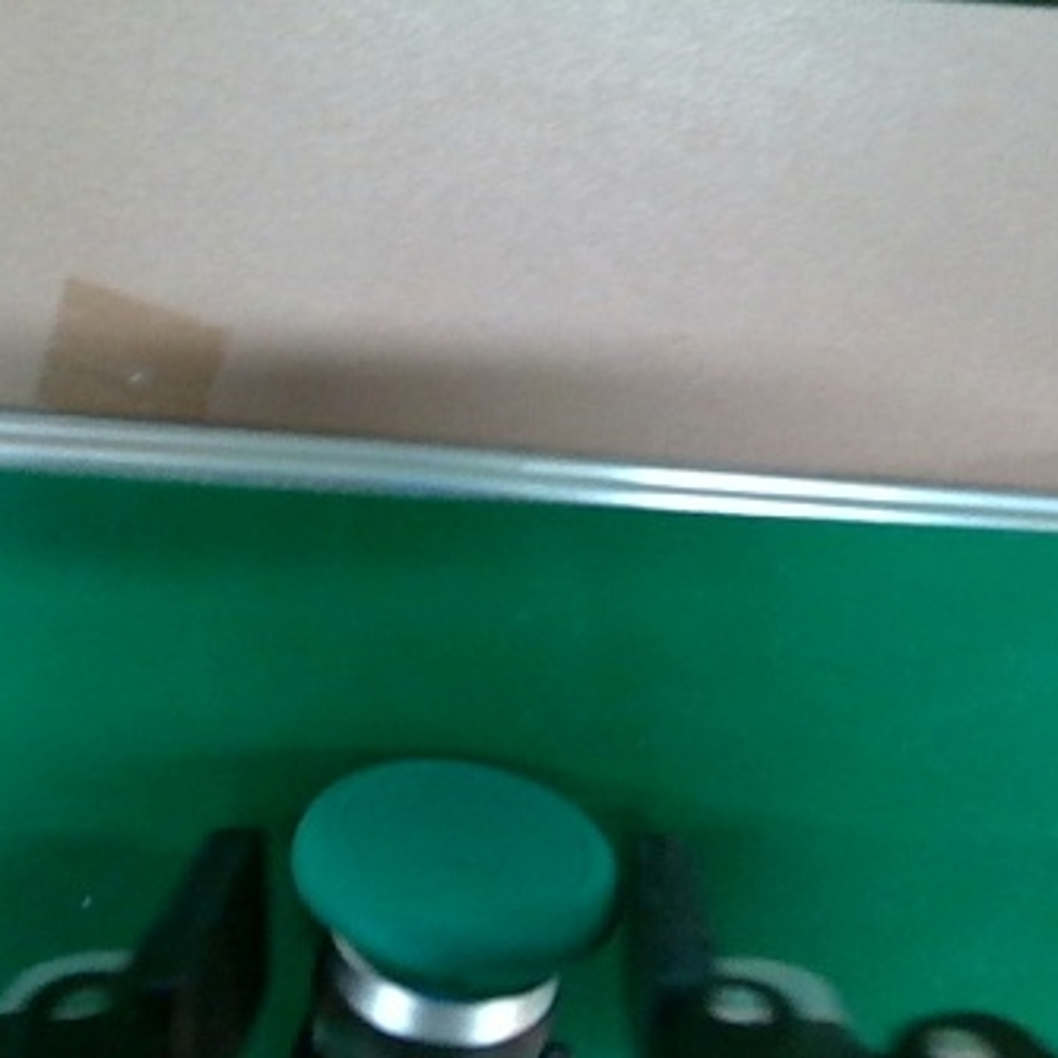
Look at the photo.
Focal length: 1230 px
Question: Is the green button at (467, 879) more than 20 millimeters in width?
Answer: Yes.

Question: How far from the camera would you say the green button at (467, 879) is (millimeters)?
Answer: 133 millimeters.

